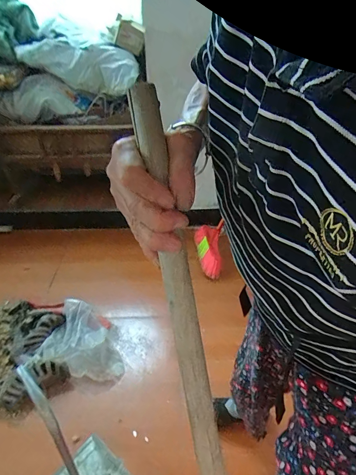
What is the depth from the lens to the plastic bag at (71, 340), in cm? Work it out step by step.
Edges: (40, 345), (124, 373)
Physical span parallel to the image plane: about 32.4 cm
Span in the image = sqrt((124 - 40)^2 + (373 - 345)^2) = 89 px
Focal length: about 340 px
Depth = focal length * physical span / span in the image = 340 * 32.4 / 89 = 123.8 cm
